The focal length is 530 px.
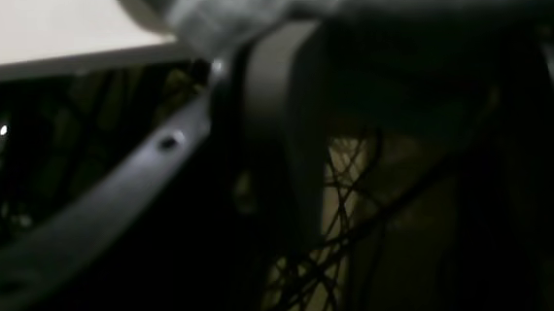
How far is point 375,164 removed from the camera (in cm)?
94.9

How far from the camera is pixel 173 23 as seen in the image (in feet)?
0.486

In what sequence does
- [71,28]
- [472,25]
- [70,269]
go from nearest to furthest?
1. [70,269]
2. [472,25]
3. [71,28]

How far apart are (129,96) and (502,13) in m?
0.950

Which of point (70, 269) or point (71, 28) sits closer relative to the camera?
point (70, 269)

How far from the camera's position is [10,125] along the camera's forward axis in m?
0.913

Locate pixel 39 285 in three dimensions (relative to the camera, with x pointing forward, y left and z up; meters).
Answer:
(0.064, 0.024, -0.013)

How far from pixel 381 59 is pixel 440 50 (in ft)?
0.045

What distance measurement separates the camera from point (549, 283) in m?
0.716

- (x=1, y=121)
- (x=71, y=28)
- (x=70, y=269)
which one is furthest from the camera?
(x=1, y=121)

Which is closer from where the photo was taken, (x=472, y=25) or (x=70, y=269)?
(x=70, y=269)

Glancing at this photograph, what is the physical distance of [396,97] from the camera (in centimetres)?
11.6

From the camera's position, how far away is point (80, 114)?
0.927 metres

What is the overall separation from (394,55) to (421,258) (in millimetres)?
783

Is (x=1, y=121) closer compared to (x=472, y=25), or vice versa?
(x=472, y=25)

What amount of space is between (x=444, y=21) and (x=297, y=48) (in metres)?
0.035

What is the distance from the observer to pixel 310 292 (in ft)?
3.073

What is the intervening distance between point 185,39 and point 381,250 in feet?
2.615

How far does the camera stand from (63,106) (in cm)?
93.7

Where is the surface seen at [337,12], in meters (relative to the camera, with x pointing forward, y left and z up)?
(0.118, -0.014, 0.032)

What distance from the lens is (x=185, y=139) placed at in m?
0.088

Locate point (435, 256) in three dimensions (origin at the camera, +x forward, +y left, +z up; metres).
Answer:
(0.832, -0.253, -0.161)

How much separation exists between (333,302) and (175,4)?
2.661ft
